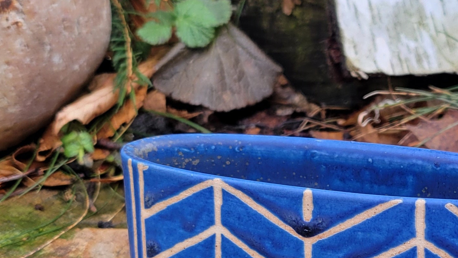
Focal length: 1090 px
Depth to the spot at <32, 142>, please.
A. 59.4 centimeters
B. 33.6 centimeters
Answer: A.
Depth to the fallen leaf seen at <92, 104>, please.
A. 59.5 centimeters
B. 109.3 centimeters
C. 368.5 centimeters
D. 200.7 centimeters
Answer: A.
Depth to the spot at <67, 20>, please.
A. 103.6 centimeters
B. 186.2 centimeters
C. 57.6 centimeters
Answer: C.
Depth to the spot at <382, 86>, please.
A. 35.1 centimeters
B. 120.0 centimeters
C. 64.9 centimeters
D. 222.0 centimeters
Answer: C.
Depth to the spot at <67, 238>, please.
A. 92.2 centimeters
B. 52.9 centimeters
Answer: B.
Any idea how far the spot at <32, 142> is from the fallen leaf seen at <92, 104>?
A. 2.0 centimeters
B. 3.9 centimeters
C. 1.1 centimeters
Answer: B.
